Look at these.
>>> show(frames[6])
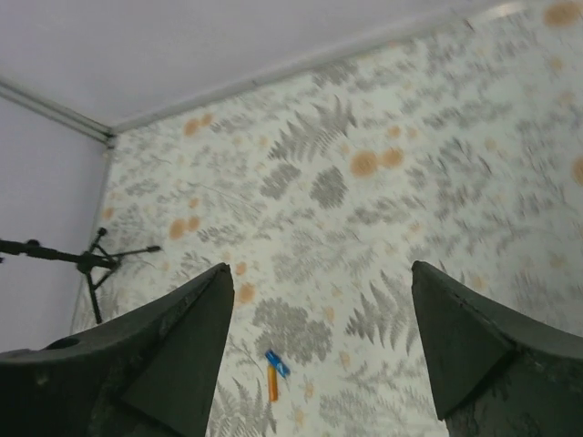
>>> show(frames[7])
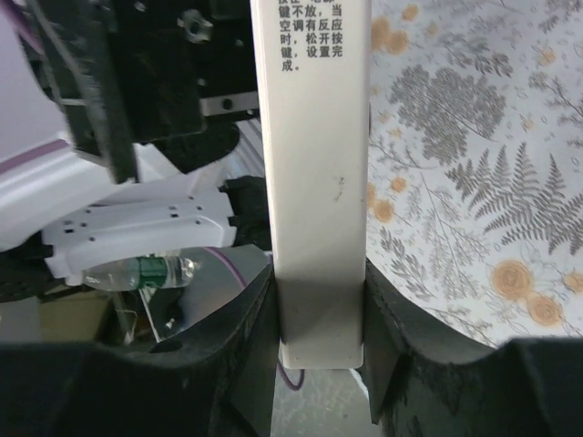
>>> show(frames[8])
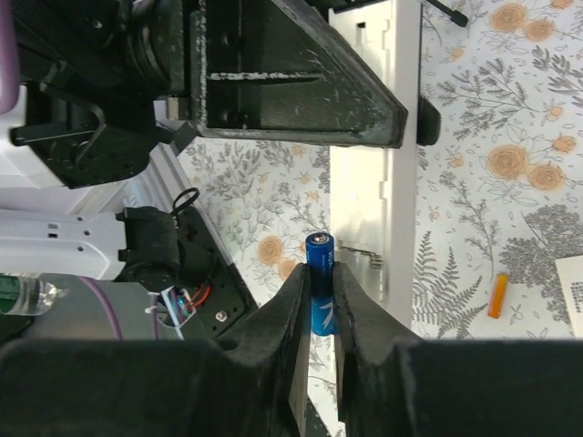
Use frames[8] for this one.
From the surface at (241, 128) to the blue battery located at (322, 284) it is 3 inches.
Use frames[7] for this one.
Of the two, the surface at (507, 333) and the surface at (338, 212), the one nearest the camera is the surface at (338, 212).
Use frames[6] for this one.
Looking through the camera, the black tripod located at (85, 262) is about 28 inches away.
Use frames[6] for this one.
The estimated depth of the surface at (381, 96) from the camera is 22 inches.
